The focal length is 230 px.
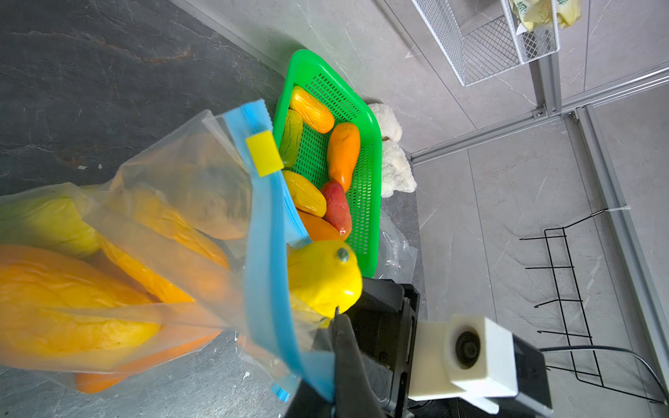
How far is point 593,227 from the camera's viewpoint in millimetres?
591

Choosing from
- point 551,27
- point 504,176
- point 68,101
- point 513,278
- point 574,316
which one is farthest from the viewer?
point 504,176

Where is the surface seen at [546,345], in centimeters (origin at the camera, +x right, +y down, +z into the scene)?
(56.0, 35.9, 61.6)

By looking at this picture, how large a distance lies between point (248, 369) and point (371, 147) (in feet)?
1.51

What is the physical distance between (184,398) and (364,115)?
543 millimetres

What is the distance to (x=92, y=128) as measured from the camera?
269mm

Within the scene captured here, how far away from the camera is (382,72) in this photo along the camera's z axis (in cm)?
55.1

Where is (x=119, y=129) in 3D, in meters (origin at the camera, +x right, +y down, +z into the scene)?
(-0.263, -0.081, 0.287)

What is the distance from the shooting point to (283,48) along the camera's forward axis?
0.48 meters

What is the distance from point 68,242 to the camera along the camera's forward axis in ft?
0.70

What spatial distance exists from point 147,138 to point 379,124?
0.47 m

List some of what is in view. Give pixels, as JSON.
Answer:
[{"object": "yellow slider", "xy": [264, 154]}, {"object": "yellow mango", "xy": [326, 278]}]

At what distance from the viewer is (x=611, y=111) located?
59.6cm

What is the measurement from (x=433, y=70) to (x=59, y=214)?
0.66 meters

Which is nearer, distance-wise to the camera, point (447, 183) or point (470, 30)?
point (470, 30)

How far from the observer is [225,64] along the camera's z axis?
0.41 meters

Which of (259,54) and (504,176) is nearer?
(259,54)

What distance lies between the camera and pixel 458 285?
78.4cm
